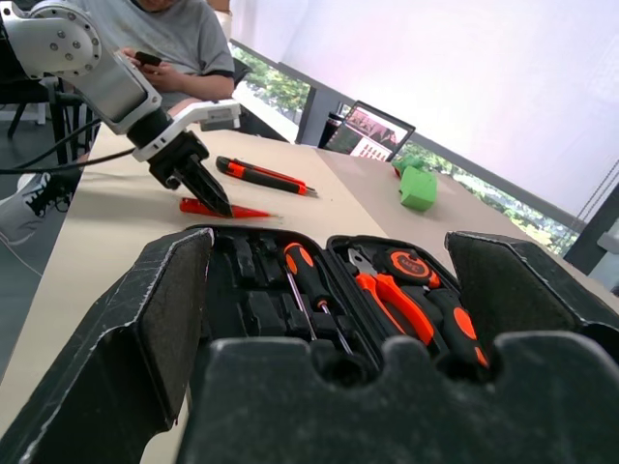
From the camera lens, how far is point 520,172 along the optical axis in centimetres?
92.8

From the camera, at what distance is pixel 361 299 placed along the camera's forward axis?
331 millimetres

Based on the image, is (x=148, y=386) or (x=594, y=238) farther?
(x=594, y=238)

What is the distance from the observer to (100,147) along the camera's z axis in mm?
492

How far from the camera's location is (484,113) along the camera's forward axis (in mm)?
996

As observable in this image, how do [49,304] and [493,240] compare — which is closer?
[493,240]

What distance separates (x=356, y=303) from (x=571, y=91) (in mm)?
820

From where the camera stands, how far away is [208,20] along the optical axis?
126.4cm

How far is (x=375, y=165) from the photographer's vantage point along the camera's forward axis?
0.839 metres

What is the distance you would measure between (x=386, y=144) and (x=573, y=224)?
0.496m

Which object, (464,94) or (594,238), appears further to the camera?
(464,94)

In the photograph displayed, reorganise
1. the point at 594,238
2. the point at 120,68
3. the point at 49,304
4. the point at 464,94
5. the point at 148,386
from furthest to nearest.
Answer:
the point at 464,94, the point at 594,238, the point at 120,68, the point at 49,304, the point at 148,386

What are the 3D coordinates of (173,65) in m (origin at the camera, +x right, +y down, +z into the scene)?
(-0.430, -0.532, 1.224)

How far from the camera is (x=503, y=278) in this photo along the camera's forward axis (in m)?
0.077

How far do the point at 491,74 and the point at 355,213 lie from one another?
26.85 inches

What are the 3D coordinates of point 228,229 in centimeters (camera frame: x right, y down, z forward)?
(-7.5, 0.0, 36.8)

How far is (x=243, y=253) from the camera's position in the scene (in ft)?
1.156

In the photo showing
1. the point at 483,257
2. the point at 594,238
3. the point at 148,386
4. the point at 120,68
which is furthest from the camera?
the point at 594,238

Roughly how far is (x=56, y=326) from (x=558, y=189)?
0.975 metres

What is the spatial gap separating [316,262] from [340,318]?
0.078 meters

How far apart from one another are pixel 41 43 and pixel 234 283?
23.9cm

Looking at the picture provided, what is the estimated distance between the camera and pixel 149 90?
353 mm

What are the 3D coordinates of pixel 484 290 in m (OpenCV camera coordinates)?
(0.040, 0.014, 0.085)
